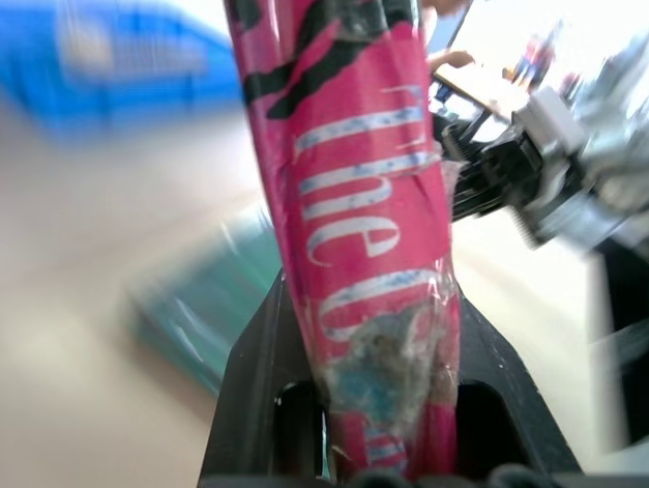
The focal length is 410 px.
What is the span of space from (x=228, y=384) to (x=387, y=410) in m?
0.03

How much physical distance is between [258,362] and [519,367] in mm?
42

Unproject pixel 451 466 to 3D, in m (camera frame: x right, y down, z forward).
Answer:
(0.020, 0.035, 0.063)

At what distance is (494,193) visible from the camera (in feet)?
0.99

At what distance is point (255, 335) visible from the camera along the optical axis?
69 millimetres

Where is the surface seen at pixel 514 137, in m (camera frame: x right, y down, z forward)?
(0.133, -0.075, 0.284)

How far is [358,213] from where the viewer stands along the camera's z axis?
59mm

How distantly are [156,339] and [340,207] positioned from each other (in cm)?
23.8

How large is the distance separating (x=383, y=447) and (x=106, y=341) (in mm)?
256

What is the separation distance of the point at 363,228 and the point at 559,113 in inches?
11.06

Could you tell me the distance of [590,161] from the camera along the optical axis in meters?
0.28

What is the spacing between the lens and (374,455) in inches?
2.42

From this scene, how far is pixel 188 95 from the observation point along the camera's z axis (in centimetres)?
51.7

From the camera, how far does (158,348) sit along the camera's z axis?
0.26m

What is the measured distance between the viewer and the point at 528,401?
6.0 centimetres

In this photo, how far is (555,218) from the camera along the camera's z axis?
0.963 ft

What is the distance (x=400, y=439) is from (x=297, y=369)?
0.02 meters

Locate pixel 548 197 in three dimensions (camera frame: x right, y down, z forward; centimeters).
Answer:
(15.9, -3.3, 28.9)
